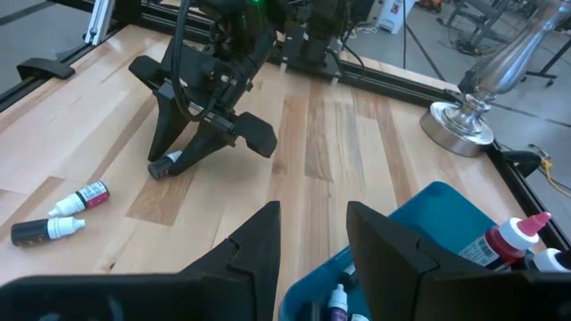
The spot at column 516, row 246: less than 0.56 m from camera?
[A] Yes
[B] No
[A]
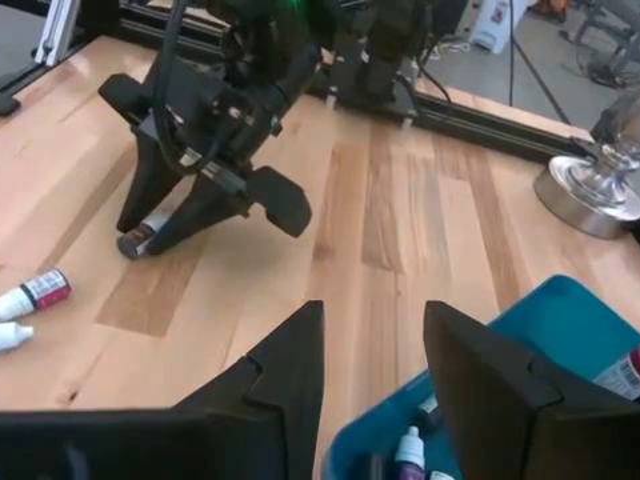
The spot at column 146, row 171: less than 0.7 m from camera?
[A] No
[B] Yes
[B]
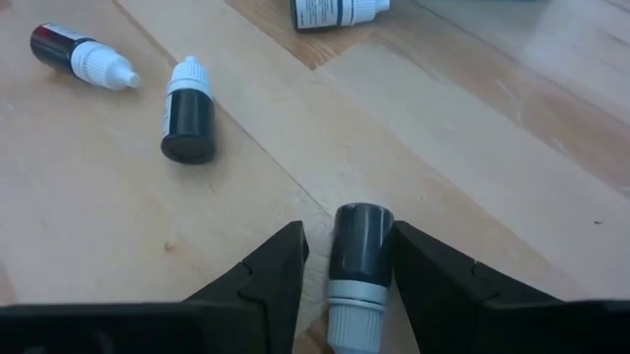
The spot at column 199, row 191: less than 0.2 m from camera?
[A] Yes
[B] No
[A]
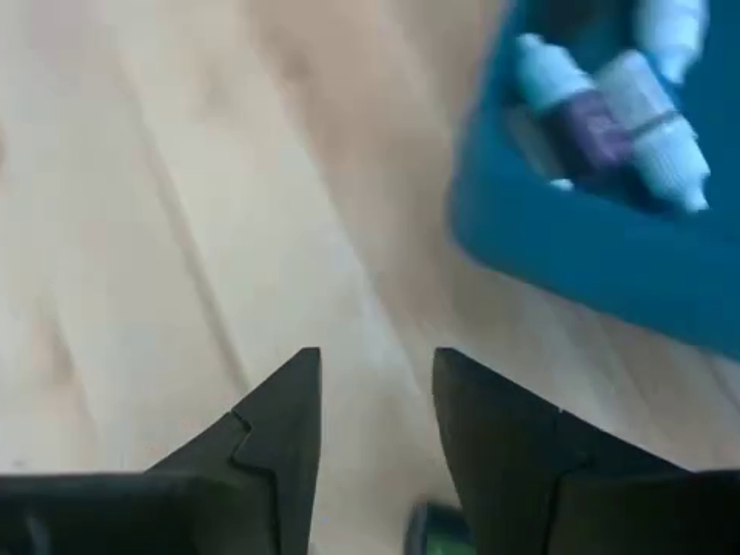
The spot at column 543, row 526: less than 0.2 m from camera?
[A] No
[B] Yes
[B]
